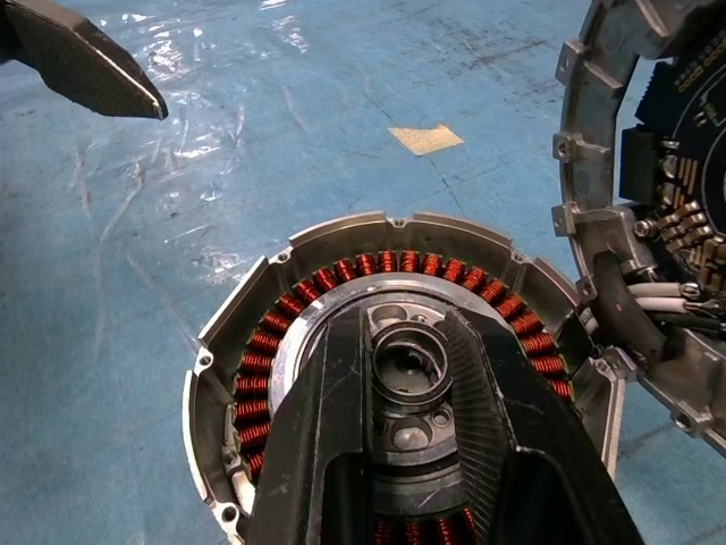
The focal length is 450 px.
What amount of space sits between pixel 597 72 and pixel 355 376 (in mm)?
75

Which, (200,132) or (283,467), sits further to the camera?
(200,132)

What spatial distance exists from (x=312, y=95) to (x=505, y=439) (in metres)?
0.221

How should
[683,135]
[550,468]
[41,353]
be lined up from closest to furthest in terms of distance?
[550,468], [683,135], [41,353]

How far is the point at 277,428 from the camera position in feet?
0.215

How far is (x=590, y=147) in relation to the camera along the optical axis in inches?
3.72

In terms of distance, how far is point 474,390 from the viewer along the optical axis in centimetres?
7.4

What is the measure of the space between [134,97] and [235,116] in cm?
11.1

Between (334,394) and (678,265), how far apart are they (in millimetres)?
73

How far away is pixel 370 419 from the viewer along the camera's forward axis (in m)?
0.064

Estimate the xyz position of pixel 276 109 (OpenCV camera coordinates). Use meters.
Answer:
(-0.044, -0.088, 0.235)

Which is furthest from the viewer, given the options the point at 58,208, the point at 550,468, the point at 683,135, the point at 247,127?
the point at 247,127

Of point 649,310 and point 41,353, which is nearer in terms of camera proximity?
point 649,310

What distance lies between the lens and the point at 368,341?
3.29 inches

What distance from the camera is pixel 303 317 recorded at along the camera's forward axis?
0.108 metres

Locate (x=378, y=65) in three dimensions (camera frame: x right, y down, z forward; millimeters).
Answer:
(11, -123, 260)

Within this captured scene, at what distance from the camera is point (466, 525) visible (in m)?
0.083

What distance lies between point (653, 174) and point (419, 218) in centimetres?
5.4

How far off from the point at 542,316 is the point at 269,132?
0.163 meters

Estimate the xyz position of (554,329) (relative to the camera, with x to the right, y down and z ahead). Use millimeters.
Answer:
(49, 14, 114)

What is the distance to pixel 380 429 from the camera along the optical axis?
0.299 feet

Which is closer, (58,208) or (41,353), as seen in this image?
(41,353)

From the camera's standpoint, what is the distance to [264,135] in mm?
220
